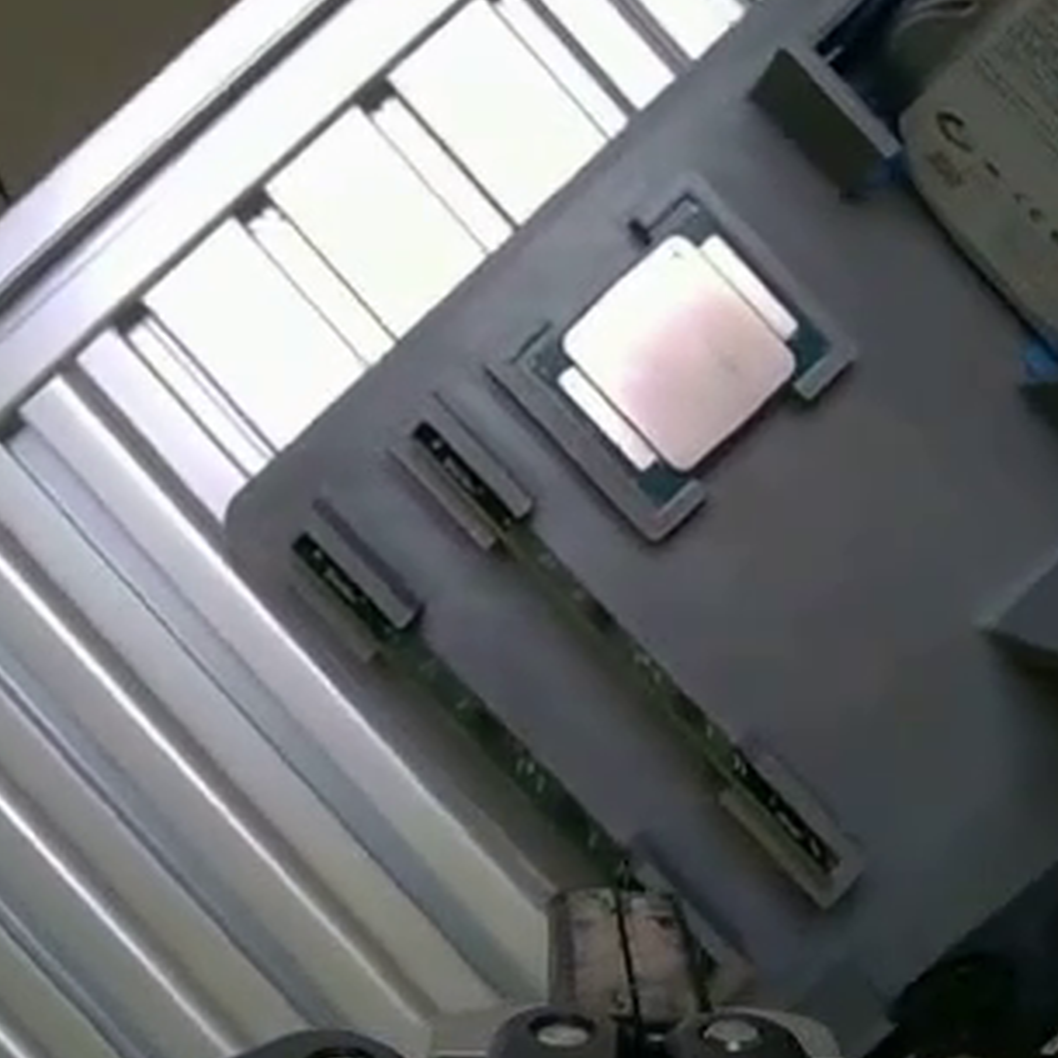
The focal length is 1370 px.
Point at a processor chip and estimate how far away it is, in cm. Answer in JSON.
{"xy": [681, 352], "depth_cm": 30.6}
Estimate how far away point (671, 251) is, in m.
0.304
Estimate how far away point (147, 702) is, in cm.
33.3
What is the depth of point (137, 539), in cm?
33.2
